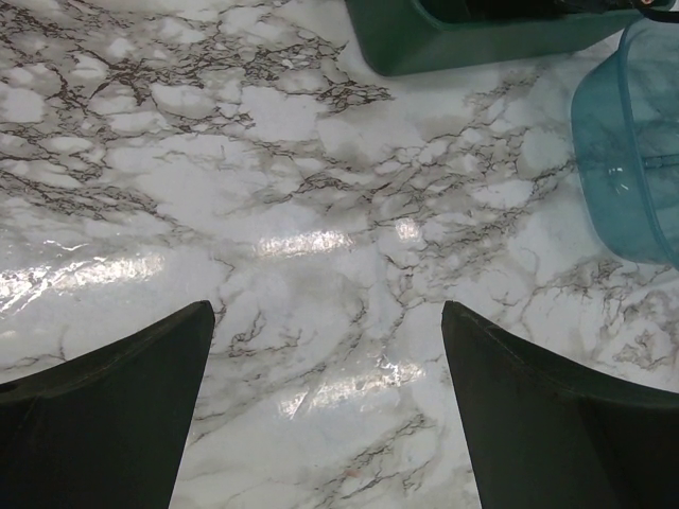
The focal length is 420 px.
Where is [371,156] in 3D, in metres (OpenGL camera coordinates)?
(0.023, 0.082, -0.331)

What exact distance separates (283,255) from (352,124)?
0.119 m

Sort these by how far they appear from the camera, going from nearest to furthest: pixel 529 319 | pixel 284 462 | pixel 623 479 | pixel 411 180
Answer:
1. pixel 623 479
2. pixel 284 462
3. pixel 411 180
4. pixel 529 319

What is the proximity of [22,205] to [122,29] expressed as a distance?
0.129 meters

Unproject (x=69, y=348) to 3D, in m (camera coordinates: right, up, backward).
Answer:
(-0.159, -0.052, -0.240)

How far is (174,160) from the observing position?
27.2 centimetres

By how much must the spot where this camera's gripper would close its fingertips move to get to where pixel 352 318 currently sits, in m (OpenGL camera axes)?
(0.014, -0.026, -0.163)

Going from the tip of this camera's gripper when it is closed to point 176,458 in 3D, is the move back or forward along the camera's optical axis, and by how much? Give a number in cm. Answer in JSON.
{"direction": "back", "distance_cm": 3.0}

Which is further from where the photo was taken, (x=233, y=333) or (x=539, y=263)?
(x=539, y=263)

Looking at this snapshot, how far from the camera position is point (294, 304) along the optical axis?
295mm

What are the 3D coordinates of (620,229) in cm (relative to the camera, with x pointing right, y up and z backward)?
(25.9, 2.8, -38.4)

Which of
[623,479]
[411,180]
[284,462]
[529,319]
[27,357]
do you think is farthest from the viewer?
[529,319]

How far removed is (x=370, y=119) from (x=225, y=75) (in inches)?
4.53

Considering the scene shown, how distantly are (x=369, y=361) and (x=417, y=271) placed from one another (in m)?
0.081

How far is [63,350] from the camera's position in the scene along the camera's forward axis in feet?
0.782

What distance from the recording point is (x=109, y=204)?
25.5cm

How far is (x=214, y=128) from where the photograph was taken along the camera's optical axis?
0.285 m

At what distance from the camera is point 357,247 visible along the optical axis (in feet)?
1.045

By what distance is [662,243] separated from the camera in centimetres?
35.0

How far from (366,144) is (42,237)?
8.97 inches

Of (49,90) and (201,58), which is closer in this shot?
(49,90)

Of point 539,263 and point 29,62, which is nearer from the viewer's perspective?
point 29,62

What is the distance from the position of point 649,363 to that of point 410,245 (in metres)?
0.320

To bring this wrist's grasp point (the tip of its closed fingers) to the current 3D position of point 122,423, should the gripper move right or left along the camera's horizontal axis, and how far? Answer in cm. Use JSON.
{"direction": "left", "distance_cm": 4.2}

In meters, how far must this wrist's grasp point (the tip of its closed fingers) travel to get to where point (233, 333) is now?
0.147

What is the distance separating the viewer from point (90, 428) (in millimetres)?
79

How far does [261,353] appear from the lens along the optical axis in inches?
11.14
